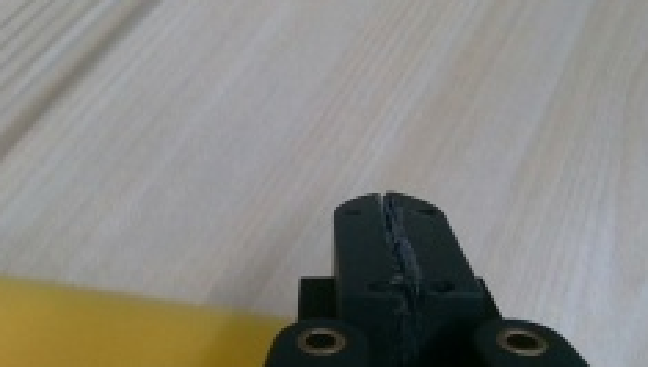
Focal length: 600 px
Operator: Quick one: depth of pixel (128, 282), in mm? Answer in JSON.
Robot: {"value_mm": 136}
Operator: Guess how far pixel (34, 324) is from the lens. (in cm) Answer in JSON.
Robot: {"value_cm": 13.0}
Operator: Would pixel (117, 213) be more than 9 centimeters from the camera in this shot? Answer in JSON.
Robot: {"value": true}
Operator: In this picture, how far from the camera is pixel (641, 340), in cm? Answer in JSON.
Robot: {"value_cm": 14.4}
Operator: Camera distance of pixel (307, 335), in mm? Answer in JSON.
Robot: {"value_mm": 73}
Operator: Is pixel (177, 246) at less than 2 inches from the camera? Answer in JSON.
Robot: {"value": false}
